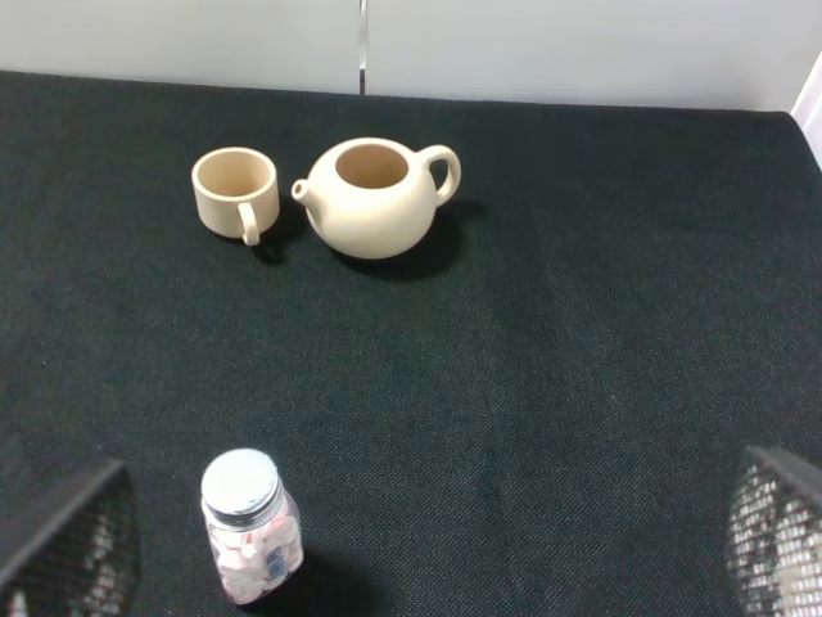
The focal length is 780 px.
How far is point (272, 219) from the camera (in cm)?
54.3
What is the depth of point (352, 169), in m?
0.530
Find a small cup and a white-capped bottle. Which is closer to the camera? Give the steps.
Small cup: at (233, 179), depth: about 55.1 cm
White-capped bottle: at (252, 514), depth: about 31.9 cm
Compare the depths: 31.9 < 55.1
Answer: white-capped bottle
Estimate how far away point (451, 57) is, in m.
0.657
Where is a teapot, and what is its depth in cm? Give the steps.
Position in the image: (369, 196)
Edges: (325, 242), (416, 151)
Apparent span = sqrt((416 - 325)^2 + (242 - 151)^2) = 129 px
Physical span: about 8.5 cm
Distance from the camera = focal length * physical span / apparent span = 780 * 8.5 / 129 = 51.4 cm
